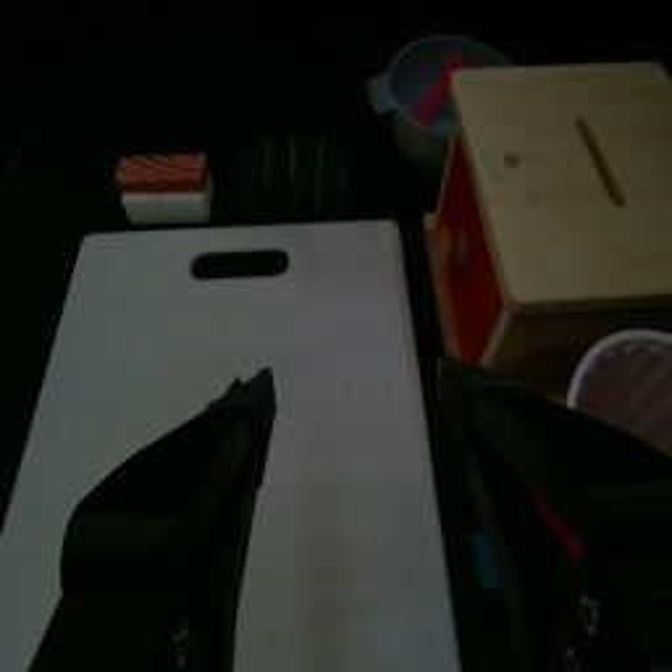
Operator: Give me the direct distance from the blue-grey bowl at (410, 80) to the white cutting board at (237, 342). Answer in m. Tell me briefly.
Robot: They're about 0.247 metres apart.
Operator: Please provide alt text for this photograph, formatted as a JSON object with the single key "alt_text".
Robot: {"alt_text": "A dimly lit view between two dark gripper fingers of a white cutting board, with a wooden box, a bowl and other small items around it."}
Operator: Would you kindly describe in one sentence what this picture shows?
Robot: The picture shows a dark scene in which two black gripper fingers extend over a white cutting board, with a wooden box that has a slot in its top to the right and a bowl and a red and white block-like object farther back.
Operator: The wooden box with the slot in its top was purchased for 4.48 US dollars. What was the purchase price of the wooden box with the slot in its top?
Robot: The wooden box was purchased for 4.48 US dollars.
